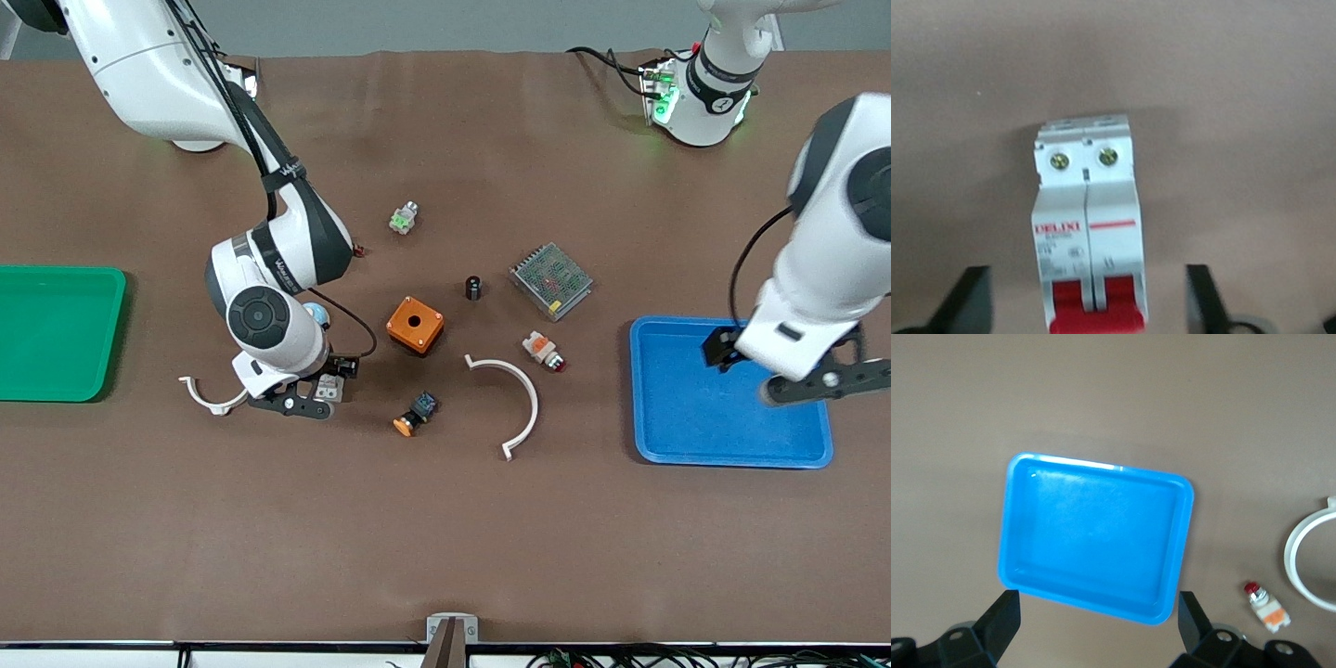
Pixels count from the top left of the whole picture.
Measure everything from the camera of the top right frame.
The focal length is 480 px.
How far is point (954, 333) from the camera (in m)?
0.120
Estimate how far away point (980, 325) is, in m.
0.144
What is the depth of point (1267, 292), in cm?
23.7
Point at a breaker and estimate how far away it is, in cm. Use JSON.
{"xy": [1087, 224], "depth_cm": 15.6}
